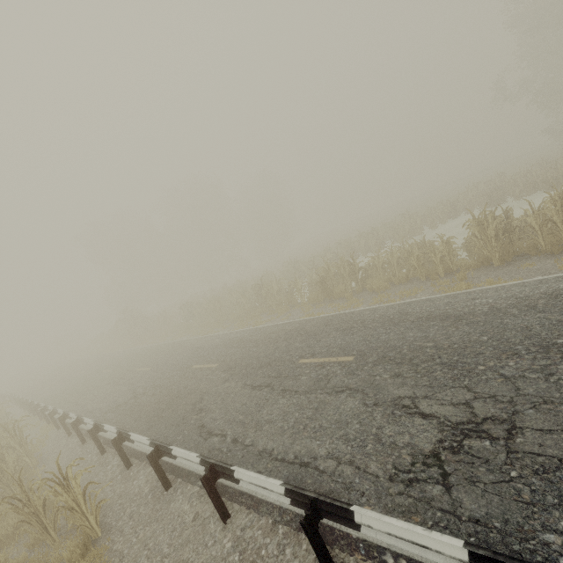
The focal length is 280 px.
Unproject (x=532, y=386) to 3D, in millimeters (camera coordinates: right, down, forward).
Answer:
(3771, 1578, 4227)

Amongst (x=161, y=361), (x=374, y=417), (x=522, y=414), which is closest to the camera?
(x=522, y=414)

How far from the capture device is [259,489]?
4.01 meters

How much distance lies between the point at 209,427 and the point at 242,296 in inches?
447

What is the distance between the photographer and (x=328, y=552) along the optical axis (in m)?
3.21

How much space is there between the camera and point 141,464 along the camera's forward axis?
7.05 m

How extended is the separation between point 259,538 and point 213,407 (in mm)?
4141

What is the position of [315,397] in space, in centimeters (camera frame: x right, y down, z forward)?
(76, 258, 628)

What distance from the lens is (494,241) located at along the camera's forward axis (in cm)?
948

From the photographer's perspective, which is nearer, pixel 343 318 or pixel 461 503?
pixel 461 503

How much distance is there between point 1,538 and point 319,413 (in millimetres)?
7523

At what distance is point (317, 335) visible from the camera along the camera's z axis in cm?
964

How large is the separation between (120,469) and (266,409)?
4278mm

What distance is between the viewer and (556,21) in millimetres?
22625

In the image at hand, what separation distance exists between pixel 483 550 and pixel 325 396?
401 centimetres

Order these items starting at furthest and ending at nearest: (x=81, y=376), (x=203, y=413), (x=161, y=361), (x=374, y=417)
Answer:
(x=81, y=376) → (x=161, y=361) → (x=203, y=413) → (x=374, y=417)

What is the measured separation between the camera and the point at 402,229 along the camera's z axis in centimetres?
2088

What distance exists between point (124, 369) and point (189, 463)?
1417 cm

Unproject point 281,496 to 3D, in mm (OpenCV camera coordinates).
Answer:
(-6, 2864, 3748)

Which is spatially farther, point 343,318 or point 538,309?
point 343,318

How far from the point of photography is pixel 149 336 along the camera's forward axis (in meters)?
26.1
